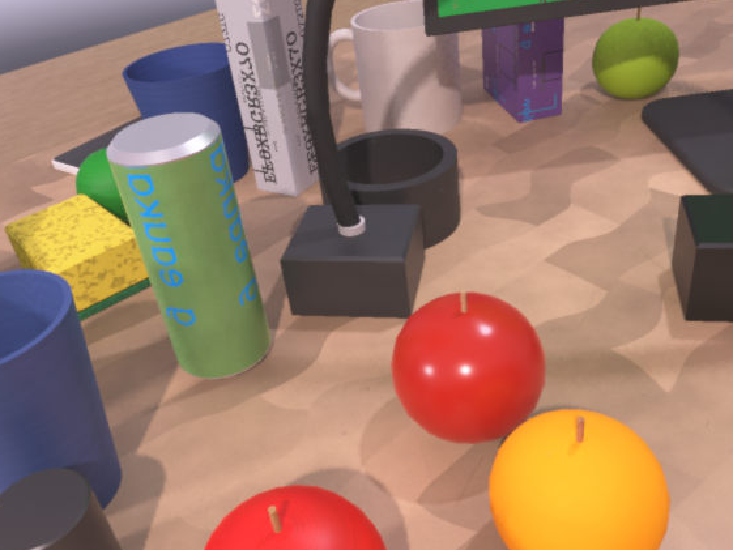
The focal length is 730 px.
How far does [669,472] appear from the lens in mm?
311

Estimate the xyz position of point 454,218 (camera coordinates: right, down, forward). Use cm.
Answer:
(5.8, -3.7, 48.7)

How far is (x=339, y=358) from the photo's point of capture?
39.8 cm

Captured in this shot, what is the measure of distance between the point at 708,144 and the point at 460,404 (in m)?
0.34

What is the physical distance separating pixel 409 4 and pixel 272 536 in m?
0.52

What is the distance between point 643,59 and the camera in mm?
595

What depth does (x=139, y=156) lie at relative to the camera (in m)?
0.32

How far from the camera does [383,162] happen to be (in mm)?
531

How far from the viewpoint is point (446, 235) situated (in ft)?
1.59

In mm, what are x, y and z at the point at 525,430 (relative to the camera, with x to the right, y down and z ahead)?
(58, 57, 269)

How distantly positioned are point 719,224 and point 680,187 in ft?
0.46

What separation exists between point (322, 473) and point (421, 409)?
5.8 centimetres

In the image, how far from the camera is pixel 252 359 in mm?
393

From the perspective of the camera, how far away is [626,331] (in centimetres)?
38.9

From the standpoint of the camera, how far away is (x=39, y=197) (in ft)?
2.02

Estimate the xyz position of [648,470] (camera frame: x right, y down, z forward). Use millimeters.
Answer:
(96, 67, 251)
